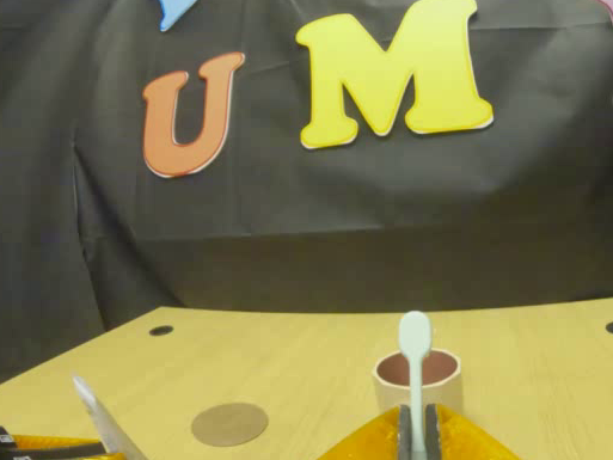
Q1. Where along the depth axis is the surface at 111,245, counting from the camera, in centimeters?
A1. 91.7

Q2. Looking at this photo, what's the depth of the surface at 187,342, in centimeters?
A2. 63.6

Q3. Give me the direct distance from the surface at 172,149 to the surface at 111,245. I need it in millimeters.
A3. 333

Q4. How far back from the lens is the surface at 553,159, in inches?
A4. 19.3

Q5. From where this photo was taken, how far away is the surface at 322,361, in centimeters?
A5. 49.8

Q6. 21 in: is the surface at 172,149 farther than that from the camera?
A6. yes

